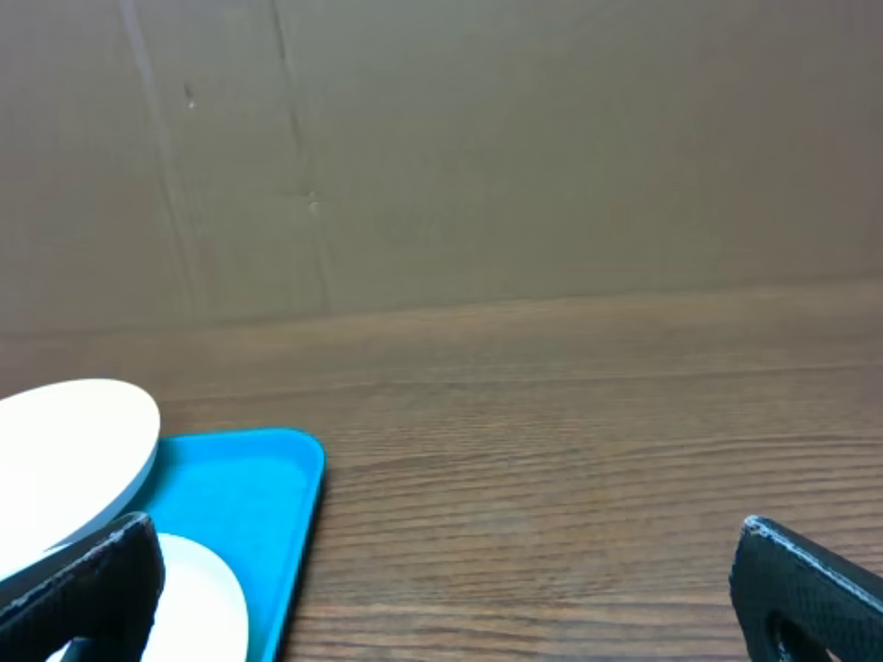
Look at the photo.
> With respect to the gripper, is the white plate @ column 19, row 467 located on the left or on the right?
left
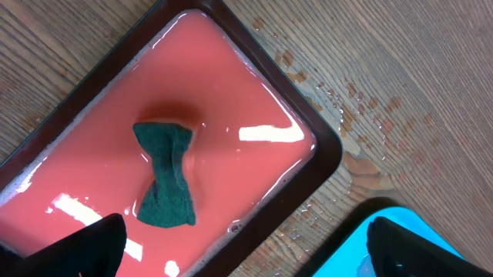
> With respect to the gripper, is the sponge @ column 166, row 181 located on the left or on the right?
left
